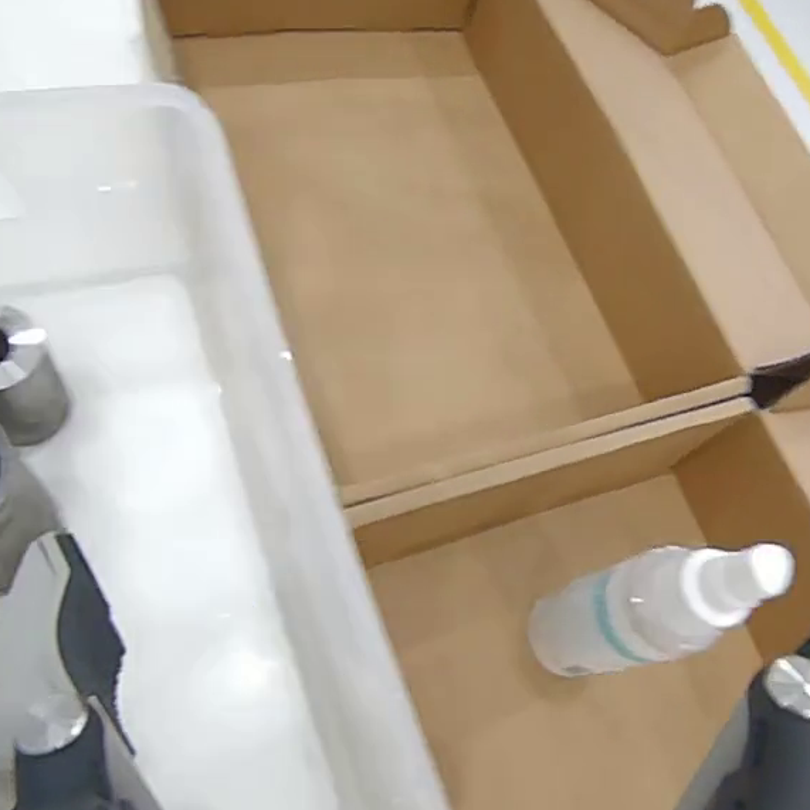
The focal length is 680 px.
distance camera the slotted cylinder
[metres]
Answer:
0.244
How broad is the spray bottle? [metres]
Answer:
0.041
